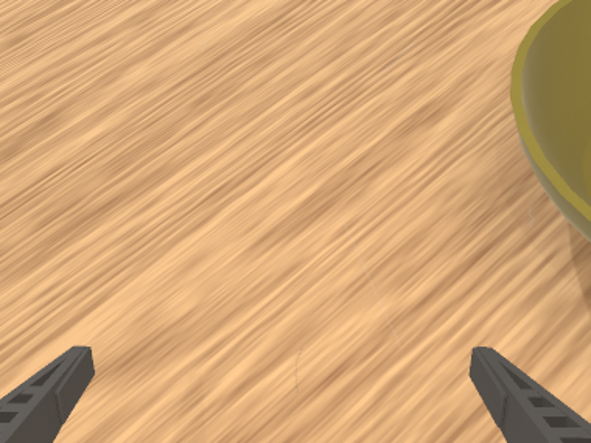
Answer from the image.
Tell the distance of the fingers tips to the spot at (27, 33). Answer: About 0.287 metres.
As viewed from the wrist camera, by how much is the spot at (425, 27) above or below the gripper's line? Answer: 0.075 metres up.
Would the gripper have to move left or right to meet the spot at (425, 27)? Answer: Right.
